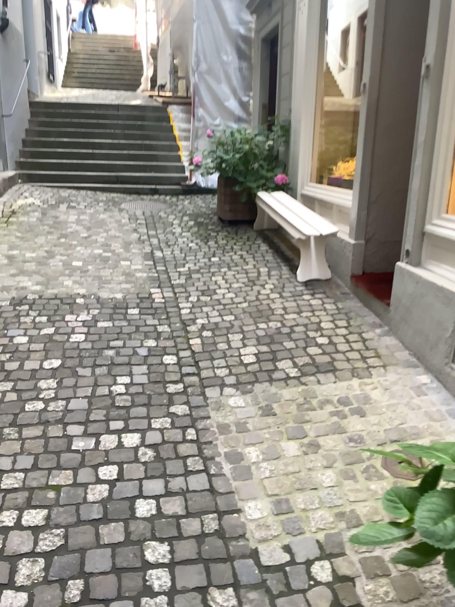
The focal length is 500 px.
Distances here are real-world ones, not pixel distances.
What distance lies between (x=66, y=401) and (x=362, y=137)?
295cm

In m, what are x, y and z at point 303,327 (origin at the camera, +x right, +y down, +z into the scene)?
(0.53, 0.21, 3.45)

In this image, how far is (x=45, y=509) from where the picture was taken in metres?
1.91

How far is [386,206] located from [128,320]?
7.10 ft

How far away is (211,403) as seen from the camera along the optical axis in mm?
2686

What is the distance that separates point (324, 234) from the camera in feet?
14.3

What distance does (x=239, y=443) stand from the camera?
2.38 m

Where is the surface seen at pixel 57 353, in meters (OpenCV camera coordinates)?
(-1.03, 0.34, 3.05)

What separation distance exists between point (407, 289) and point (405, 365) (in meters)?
0.47

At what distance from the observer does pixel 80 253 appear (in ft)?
16.1

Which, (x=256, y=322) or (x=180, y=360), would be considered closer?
(x=180, y=360)

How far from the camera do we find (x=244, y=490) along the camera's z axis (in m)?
2.10

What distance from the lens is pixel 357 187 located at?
4.02m

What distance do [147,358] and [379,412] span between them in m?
1.39

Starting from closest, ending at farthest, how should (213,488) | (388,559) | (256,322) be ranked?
1. (388,559)
2. (213,488)
3. (256,322)

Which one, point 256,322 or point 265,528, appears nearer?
point 265,528

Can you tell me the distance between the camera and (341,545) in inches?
71.7

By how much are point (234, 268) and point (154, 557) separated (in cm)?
313

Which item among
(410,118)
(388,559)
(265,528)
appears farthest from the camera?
(410,118)

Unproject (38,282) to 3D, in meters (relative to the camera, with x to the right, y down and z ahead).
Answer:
(-1.54, -0.12, 4.12)

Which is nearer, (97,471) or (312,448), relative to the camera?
(97,471)

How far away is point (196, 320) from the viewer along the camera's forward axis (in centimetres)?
361

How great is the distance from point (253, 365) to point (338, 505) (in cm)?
114
